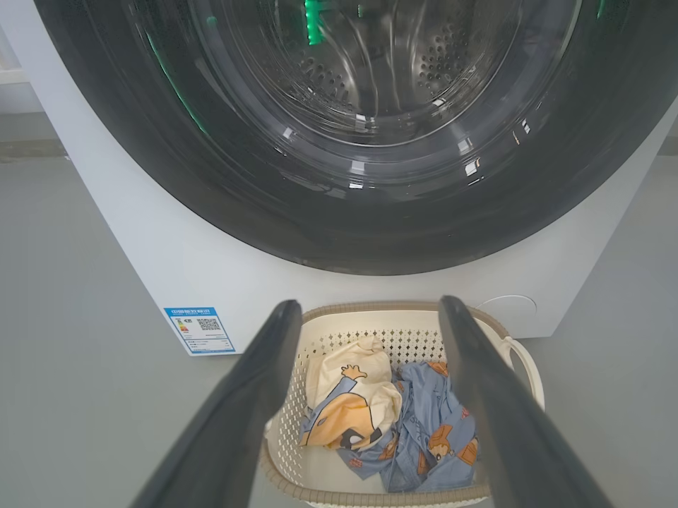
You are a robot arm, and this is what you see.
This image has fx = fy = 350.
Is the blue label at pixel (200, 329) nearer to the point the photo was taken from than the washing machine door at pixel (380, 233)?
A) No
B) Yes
A
